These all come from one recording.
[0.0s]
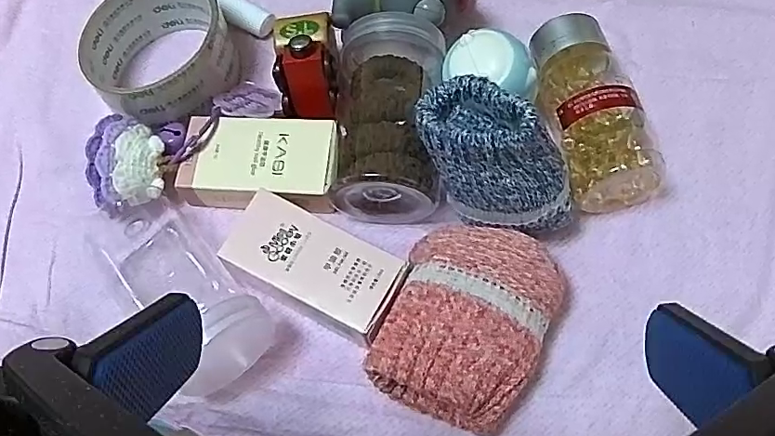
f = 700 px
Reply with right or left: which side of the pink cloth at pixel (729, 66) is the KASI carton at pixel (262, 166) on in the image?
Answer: left
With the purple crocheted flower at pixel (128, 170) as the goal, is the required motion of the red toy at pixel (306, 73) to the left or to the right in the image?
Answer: left
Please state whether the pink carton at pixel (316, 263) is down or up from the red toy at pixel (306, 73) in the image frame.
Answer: down
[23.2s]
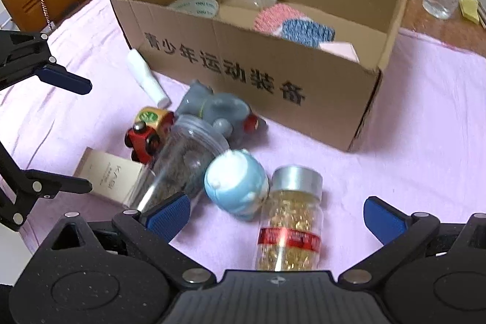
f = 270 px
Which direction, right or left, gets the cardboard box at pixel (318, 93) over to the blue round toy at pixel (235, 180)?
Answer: left
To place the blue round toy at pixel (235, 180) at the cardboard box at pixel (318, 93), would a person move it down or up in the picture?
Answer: up
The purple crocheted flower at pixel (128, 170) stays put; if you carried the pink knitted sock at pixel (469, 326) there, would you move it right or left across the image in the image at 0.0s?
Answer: left
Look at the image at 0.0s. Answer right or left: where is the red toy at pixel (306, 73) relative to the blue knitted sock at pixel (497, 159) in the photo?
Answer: left
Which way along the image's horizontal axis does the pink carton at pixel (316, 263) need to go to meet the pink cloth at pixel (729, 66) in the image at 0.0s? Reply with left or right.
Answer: right
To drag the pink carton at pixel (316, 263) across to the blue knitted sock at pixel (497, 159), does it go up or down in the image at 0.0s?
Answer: up
